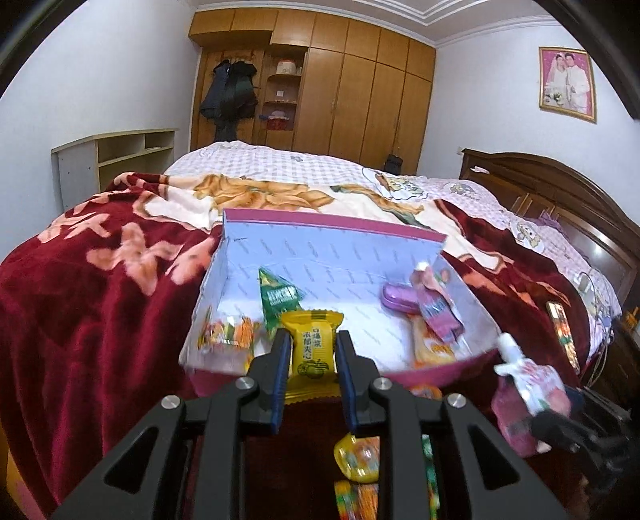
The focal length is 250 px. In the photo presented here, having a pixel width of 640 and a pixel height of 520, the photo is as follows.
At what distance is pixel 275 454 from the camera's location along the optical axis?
4.83 inches

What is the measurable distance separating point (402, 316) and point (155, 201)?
488 mm

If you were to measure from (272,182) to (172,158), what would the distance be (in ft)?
5.568

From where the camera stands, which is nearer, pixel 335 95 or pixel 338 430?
pixel 338 430

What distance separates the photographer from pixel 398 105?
91.60 inches

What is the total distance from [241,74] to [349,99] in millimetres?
1409

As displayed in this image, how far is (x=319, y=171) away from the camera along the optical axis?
0.871 metres

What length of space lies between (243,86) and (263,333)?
327.7 cm

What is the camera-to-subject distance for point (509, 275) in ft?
1.413

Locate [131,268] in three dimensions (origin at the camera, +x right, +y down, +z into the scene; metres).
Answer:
(-0.212, -0.006, 0.238)

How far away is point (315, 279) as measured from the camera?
30.4 cm

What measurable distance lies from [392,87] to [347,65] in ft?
1.997

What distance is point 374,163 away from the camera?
8.945ft

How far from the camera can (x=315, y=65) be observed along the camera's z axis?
6.614 feet

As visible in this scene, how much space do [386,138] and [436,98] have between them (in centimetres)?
91.4

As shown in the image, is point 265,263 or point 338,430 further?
point 265,263

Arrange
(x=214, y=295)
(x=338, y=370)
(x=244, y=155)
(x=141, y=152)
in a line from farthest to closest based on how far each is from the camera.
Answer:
1. (x=141, y=152)
2. (x=244, y=155)
3. (x=214, y=295)
4. (x=338, y=370)

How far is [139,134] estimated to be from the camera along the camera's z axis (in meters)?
1.147

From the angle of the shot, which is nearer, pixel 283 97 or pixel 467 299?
pixel 467 299

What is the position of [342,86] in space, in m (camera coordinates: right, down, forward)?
(0.378, -2.124, 2.185)

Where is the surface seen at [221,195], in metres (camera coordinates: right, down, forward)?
(-0.232, -0.204, 0.593)

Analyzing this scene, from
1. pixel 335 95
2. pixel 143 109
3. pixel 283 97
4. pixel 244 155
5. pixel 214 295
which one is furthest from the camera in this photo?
pixel 283 97

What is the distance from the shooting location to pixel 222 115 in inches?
99.32
